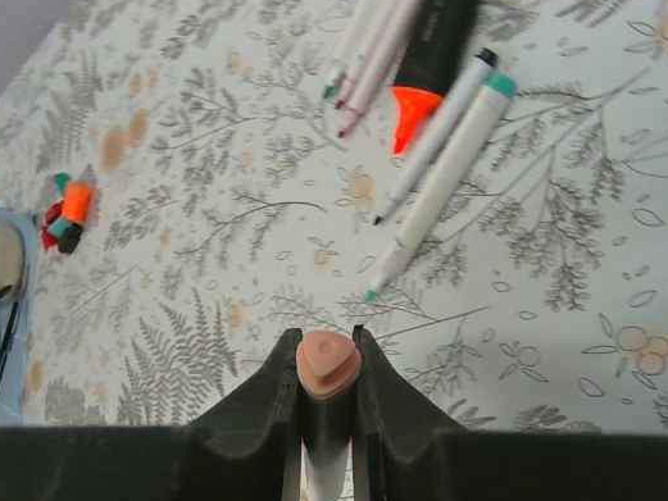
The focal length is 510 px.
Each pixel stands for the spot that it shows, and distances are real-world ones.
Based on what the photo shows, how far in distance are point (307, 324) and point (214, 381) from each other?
0.088 meters

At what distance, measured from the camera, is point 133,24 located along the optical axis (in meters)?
0.419

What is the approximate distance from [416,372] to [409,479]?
0.600 feet

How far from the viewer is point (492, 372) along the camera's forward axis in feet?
0.658

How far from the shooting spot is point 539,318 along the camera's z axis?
0.626ft

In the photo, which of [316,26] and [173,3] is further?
[173,3]

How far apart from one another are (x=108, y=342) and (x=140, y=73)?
218mm

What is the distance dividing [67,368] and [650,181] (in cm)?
47.0

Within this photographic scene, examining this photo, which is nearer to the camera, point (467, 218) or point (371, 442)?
point (371, 442)

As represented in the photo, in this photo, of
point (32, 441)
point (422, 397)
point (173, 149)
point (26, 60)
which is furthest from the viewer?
point (26, 60)

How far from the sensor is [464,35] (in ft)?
0.709

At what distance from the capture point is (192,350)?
331 mm

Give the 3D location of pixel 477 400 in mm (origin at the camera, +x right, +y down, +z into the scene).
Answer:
(59, 62, 203)

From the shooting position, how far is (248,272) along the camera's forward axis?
302 mm

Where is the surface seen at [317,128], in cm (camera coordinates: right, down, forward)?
(-0.9, -6.5, 27.6)

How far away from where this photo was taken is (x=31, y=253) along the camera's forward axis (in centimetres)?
52.7

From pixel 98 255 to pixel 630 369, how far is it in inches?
15.82

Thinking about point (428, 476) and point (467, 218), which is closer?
point (428, 476)

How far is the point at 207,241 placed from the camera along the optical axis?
1.087 ft

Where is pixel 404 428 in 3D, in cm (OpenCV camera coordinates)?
(1.1, 2.8, 7.7)

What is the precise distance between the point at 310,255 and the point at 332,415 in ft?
0.551

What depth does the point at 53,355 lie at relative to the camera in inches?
18.72

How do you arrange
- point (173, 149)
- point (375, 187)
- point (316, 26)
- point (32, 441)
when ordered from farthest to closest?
point (173, 149), point (316, 26), point (375, 187), point (32, 441)
